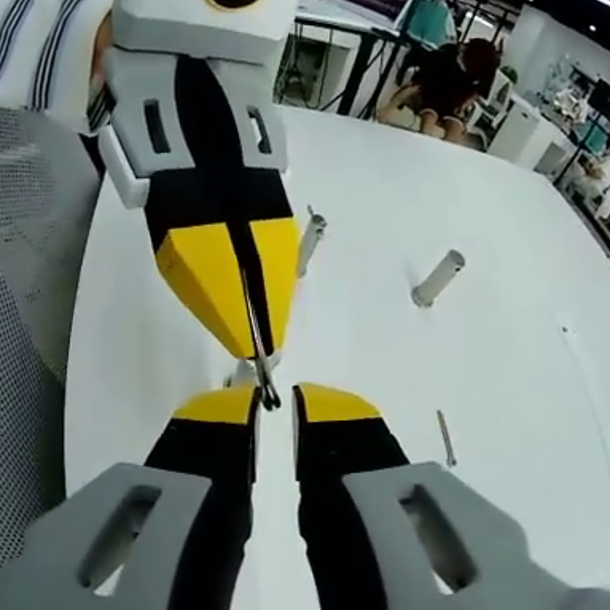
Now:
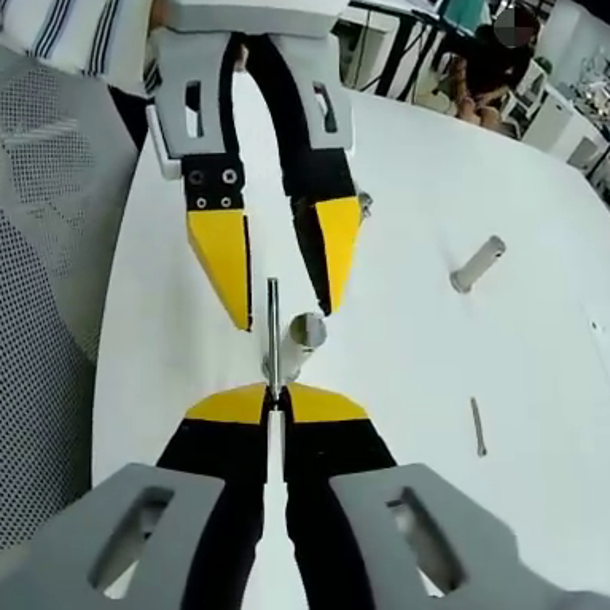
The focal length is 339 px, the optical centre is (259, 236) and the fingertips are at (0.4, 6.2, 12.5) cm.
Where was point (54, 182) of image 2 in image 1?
[22, 206]
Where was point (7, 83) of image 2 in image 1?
out of view
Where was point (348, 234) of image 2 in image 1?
[288, 257]
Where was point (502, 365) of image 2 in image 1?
[468, 376]
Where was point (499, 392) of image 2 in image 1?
[466, 402]
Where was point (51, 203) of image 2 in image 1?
[18, 226]
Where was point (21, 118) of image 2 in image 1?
out of view
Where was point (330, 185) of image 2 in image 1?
[265, 205]
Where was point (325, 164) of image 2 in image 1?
[261, 185]
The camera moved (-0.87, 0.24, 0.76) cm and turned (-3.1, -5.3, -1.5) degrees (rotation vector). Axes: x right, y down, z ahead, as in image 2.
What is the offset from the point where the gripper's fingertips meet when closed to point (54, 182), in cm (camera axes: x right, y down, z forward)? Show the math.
In image 1: (22, 206)
Lens distortion: too large to triangulate
Estimated depth ≈ 21.7 cm
Right of the camera ≈ -15.2 cm
Down from the camera ≈ -4.1 cm
Offset = (right, down, depth) − fingertips = (-15.2, -4.1, 21.7) − (0.4, 6.2, 12.5) = (-15.6, -10.3, 9.2) cm
Is that point where the fingertips would close? no
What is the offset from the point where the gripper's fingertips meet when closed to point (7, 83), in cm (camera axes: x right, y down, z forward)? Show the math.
In image 1: out of view, so can't triangulate
Estimated depth ≈ 16.5 cm
Right of the camera ≈ -17.2 cm
Down from the camera ≈ -10.4 cm
Offset = (right, down, depth) − fingertips = (-17.2, -10.4, 16.5) − (0.4, 6.2, 12.5) = (-17.6, -16.6, 4.0) cm
Is that point where the fingertips would close? no
